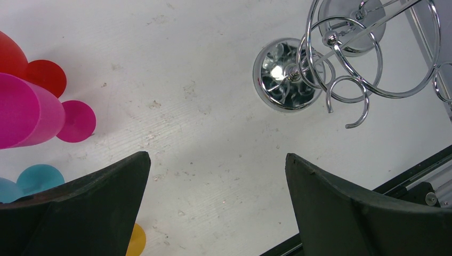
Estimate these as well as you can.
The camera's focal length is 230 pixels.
How much does the wrist need to advance for the fingertips to be even with the magenta cup at (32, 110)? Use mm. Number only.
90
Would you say the magenta cup at (32, 110) is left or right of the gripper?
left
